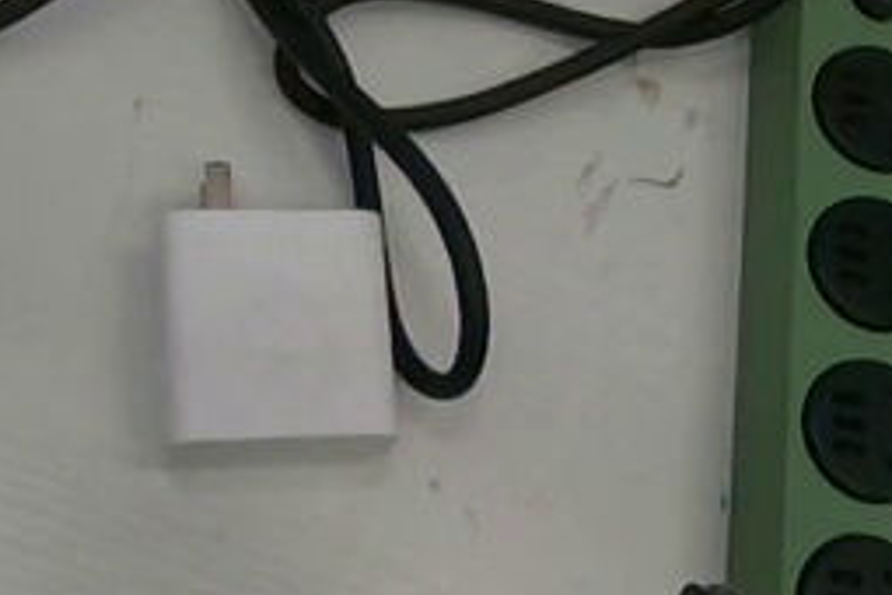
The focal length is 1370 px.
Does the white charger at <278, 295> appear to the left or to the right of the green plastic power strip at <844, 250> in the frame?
Left

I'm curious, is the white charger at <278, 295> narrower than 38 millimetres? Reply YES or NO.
NO

